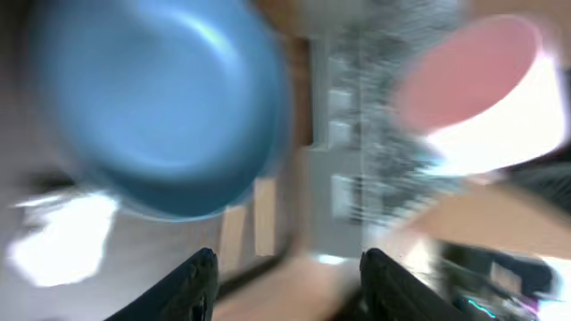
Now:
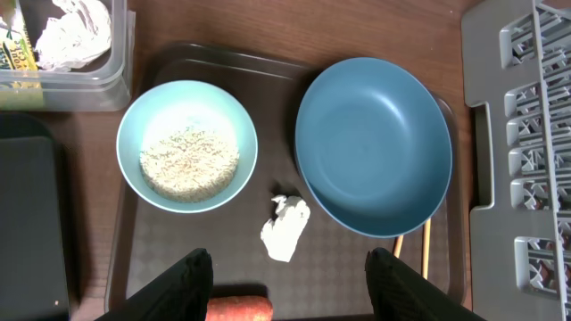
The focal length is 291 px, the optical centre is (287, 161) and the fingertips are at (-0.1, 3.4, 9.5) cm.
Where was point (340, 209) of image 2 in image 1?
[142, 183]
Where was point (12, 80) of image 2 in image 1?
out of view
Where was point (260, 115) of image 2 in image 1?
out of view
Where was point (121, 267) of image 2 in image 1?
out of view
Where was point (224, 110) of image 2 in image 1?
out of view
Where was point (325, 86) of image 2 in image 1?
out of view
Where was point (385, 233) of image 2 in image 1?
[204, 210]
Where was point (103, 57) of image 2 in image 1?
out of view
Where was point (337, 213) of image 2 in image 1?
[138, 191]
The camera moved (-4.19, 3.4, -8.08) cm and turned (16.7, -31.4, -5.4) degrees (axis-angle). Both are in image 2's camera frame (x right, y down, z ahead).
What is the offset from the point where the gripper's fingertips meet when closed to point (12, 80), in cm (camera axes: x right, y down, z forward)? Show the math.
In image 1: out of view, so can't triangulate
Depth by eye ≈ 19.7 cm
Right of the camera ≈ -18.9 cm
Down from the camera ≈ -5.5 cm
From the fingertips = (right, down, depth) − fingertips = (-18.9, -5.5, 19.7) − (-0.1, 3.4, 9.5) = (-18.8, -8.9, 10.2) cm
Between the fingers? no
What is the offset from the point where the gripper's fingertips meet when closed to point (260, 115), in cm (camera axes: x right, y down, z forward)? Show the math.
In image 1: out of view, so can't triangulate
Depth by eye ≈ 33.1 cm
Right of the camera = (x − centre x) × depth ÷ focal length = (260 − 287) × 33.1 ÷ 291 = -3.1 cm
Down from the camera = (y − centre y) × depth ÷ focal length = (115 − 161) × 33.1 ÷ 291 = -5.2 cm
From the fingertips = (right, down, depth) − fingertips = (-3.1, -5.2, 33.1) − (-0.1, 3.4, 9.5) = (-3.0, -8.6, 23.6) cm
Between the fingers? no
